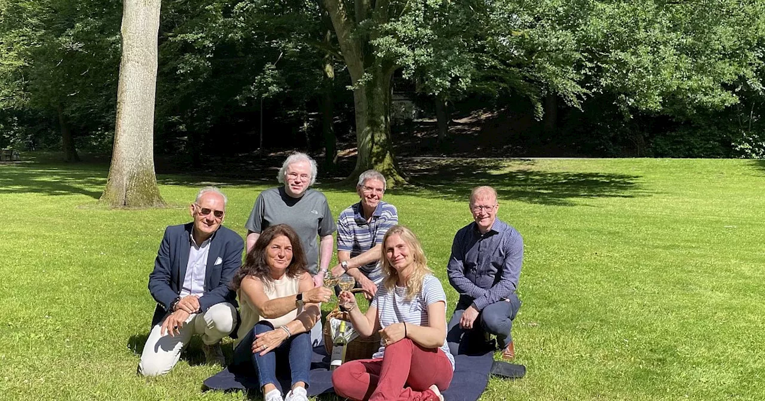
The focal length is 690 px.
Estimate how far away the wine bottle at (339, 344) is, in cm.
466.8
